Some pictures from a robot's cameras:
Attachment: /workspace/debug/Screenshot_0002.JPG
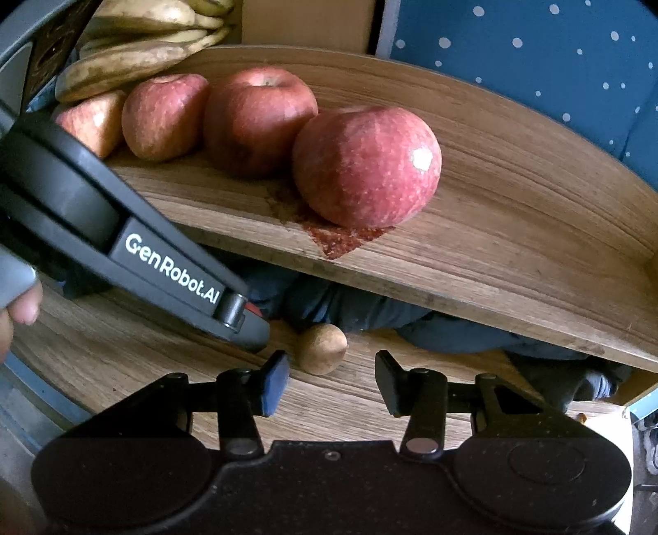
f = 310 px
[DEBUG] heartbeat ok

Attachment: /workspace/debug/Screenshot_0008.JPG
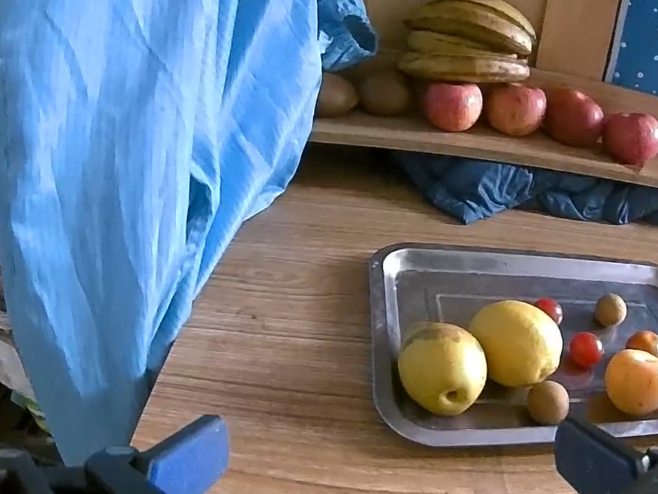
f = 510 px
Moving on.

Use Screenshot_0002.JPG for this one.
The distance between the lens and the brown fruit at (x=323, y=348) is 0.16 m.
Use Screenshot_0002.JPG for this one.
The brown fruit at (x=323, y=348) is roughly 0.03 m across.
